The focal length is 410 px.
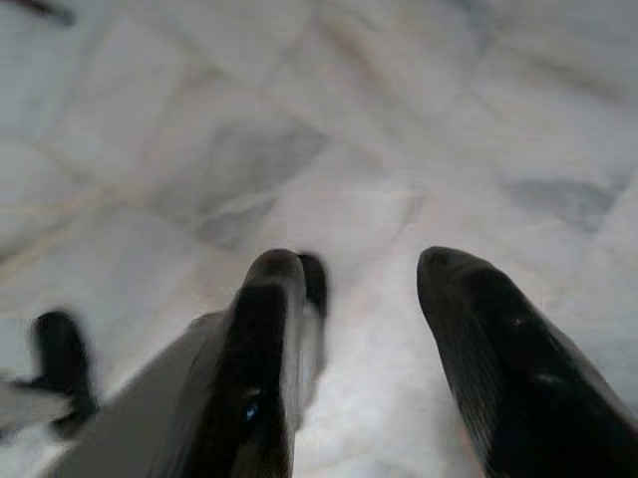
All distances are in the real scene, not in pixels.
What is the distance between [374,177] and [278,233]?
0.171m

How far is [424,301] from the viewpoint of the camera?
99mm

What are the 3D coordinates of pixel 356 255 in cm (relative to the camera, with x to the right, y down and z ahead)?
(5.5, 3.2, 61.5)

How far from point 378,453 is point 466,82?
59.5 cm

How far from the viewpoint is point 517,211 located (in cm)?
62.2

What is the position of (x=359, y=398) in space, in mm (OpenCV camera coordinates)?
(59, 247, 600)

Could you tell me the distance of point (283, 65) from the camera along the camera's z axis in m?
0.640

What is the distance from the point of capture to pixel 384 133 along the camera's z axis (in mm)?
625

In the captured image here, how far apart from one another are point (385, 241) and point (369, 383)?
216 millimetres

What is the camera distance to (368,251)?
24.24 inches

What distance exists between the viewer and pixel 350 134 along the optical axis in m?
0.626

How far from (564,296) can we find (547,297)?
0.027 metres

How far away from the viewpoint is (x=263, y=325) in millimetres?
63

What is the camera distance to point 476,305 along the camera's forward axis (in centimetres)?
6.9
